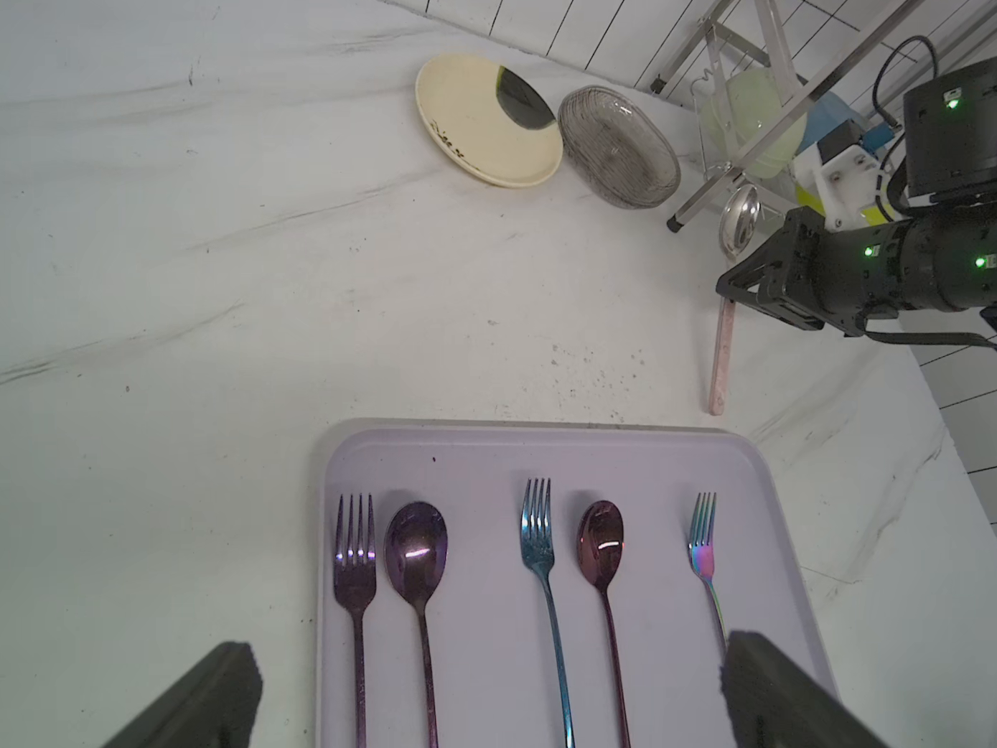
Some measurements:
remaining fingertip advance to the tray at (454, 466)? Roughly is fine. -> approximately 20 cm
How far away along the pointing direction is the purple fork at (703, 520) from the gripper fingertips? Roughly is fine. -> approximately 23 cm
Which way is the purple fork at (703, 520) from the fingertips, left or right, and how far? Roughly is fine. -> 19 cm right
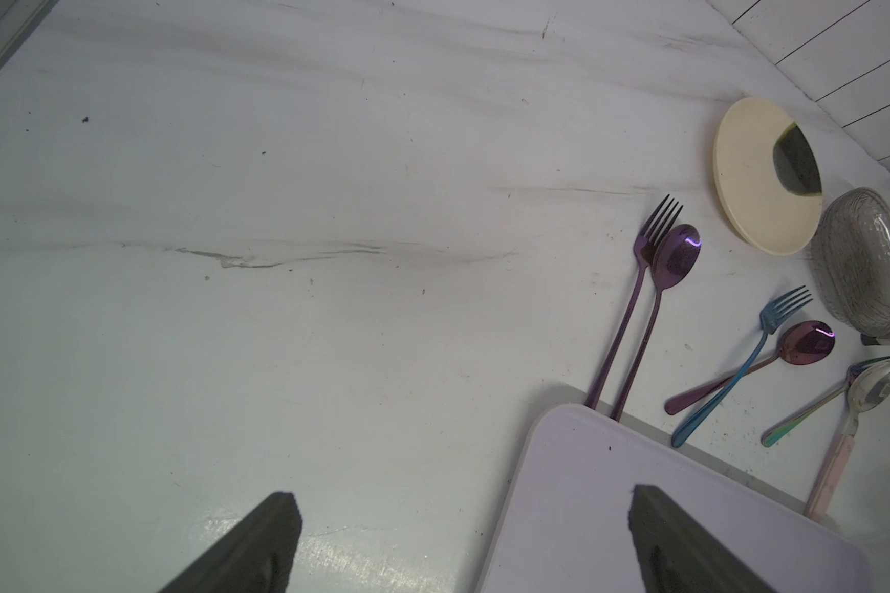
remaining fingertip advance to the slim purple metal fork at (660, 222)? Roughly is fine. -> approximately 25 cm
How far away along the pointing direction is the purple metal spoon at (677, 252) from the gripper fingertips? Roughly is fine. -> approximately 22 cm
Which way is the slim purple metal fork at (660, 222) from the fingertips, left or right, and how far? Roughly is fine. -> 20 cm right
